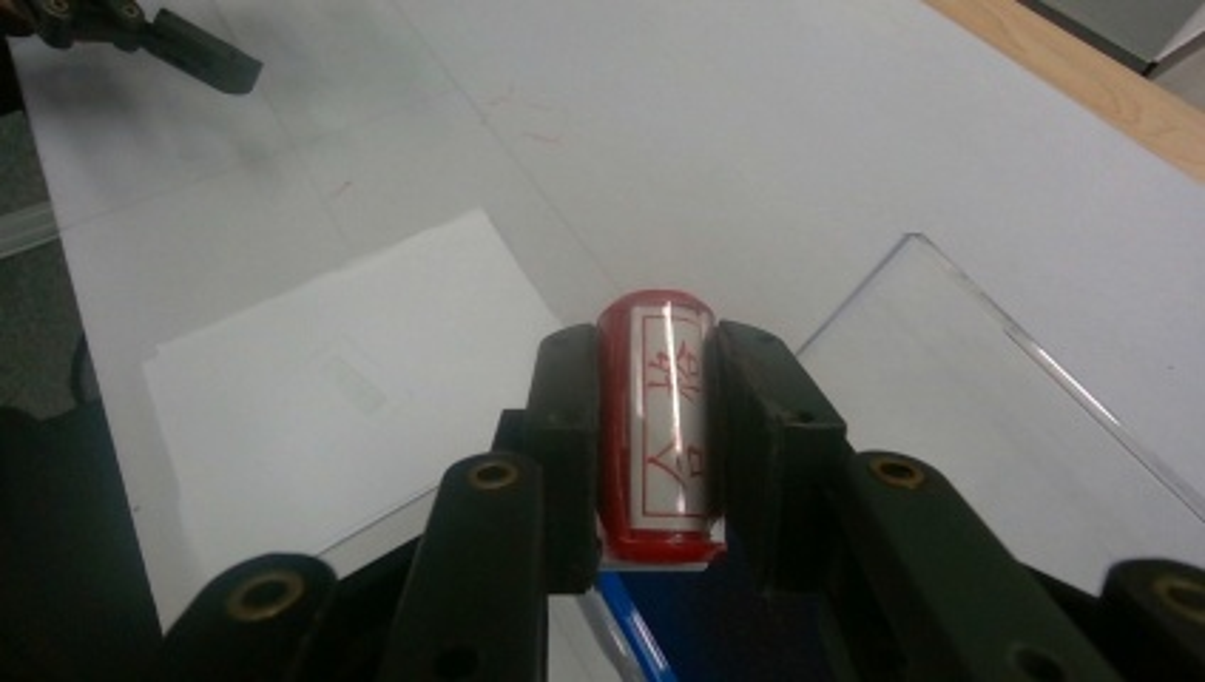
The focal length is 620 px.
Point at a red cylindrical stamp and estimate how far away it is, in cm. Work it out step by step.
Pixel: (655, 325)
Endpoints: (651, 290), (661, 560)
Size in the image = sqrt((661 - 651)**2 + (560 - 290)**2) = 270 px
True size ~ 4.5 cm
Depth = focal length * true size / size in the image = 620 * 4.5 / 270 = 10.3 cm
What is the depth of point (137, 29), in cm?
24.9
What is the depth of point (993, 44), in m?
0.407
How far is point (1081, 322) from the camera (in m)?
0.272
